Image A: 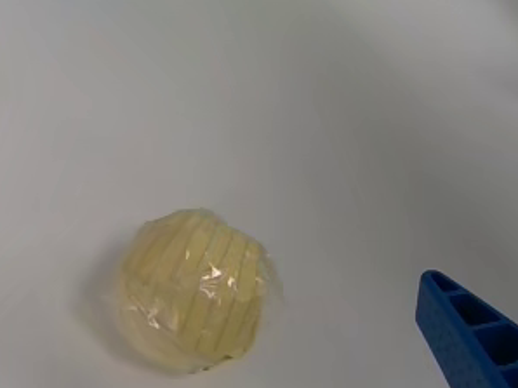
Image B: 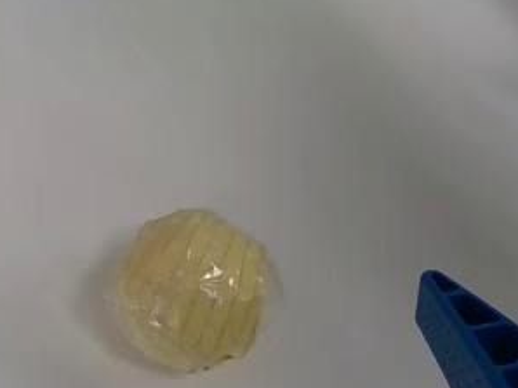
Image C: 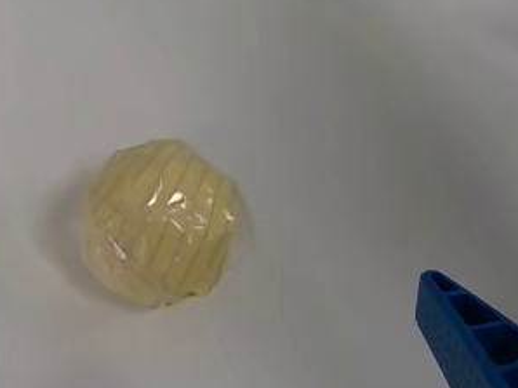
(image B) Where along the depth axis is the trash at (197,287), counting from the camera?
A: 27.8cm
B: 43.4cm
A
